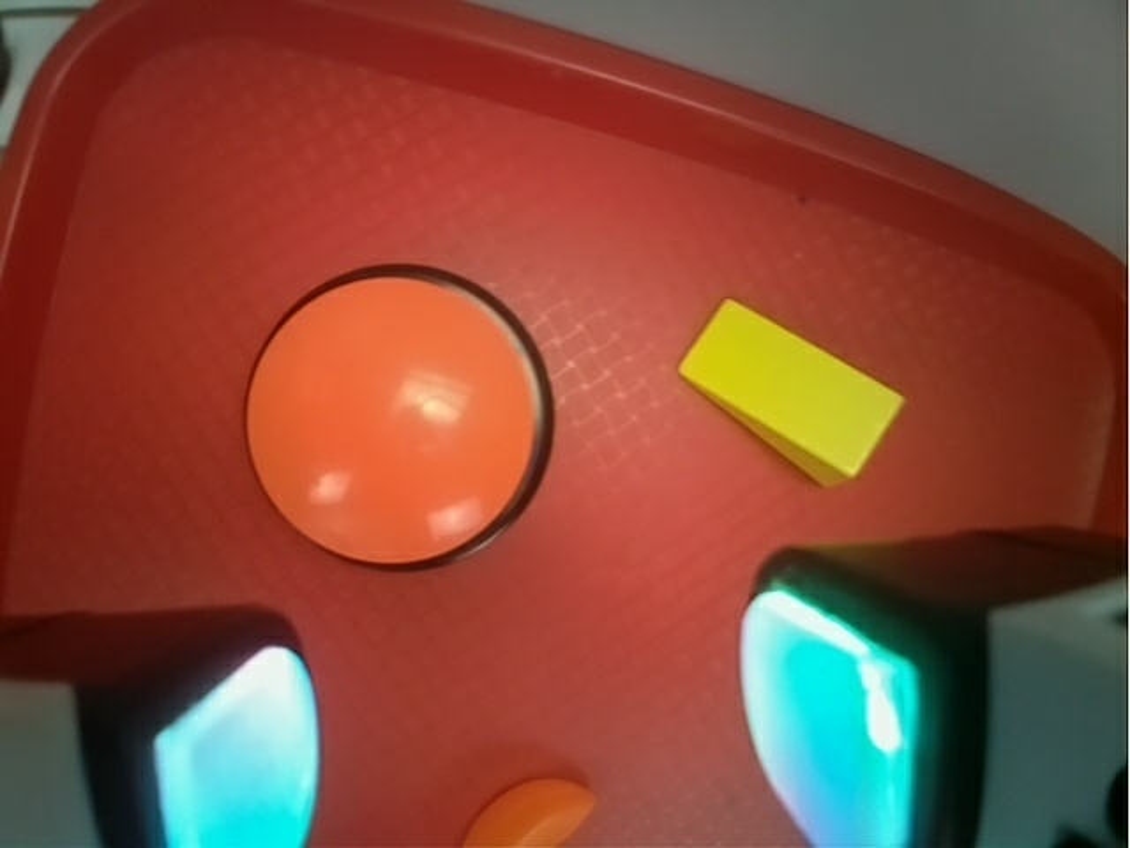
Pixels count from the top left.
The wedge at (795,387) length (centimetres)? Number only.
6.3
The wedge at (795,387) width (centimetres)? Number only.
3.3
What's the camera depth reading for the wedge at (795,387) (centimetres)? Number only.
17.8
